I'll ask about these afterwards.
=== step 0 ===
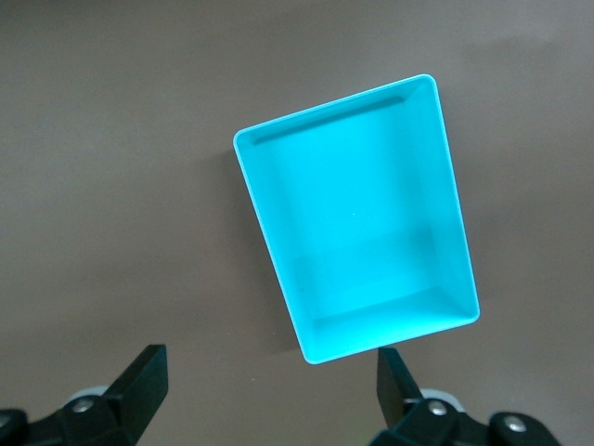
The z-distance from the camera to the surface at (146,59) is 49 cm.
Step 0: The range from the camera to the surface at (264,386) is 60 cm.
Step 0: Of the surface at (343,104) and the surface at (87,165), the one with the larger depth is the surface at (87,165).
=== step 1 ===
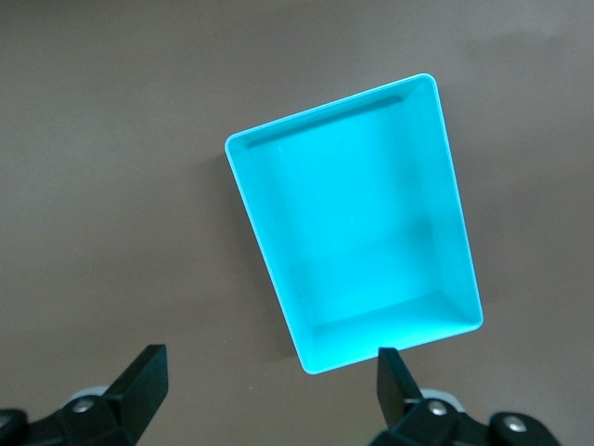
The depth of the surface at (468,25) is 47 cm.
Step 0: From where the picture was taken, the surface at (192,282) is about 56 cm away.
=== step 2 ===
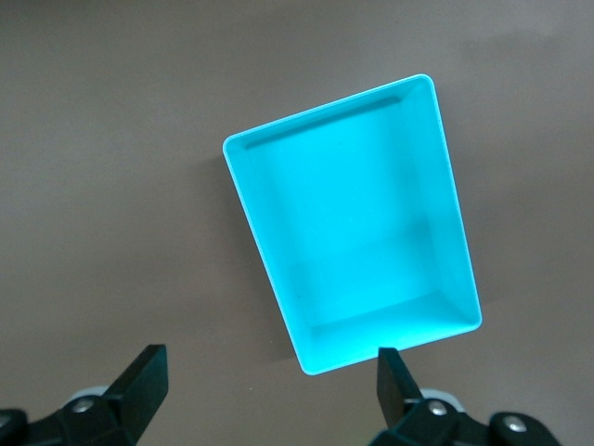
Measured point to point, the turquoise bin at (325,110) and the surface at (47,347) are 56 cm apart.
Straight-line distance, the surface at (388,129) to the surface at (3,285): 62 cm.
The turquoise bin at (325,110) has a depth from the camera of 41 cm.
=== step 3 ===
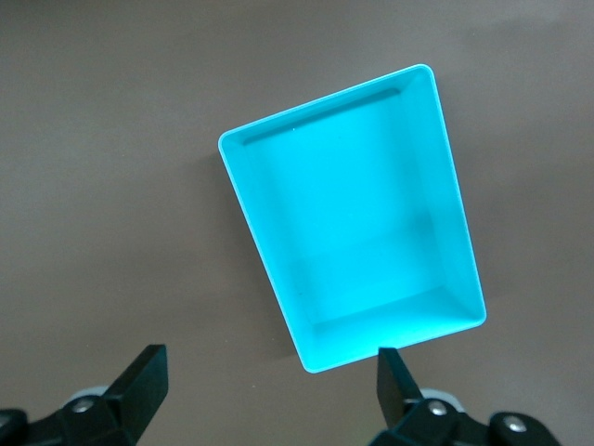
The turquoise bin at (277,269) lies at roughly 47 cm from the camera.
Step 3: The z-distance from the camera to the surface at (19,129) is 49 cm.
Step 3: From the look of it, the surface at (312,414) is 60 cm from the camera.
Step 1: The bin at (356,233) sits 53 cm from the camera.
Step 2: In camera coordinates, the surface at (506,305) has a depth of 56 cm.
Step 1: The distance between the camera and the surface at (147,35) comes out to 47 cm.
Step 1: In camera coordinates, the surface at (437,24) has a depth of 47 cm.
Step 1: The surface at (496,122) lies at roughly 49 cm from the camera.
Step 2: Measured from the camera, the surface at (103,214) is 52 cm away.
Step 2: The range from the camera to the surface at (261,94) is 48 cm.
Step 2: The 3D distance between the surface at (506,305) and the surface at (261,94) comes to 49 cm.
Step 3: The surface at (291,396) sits 59 cm from the camera.
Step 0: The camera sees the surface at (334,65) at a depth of 50 cm.
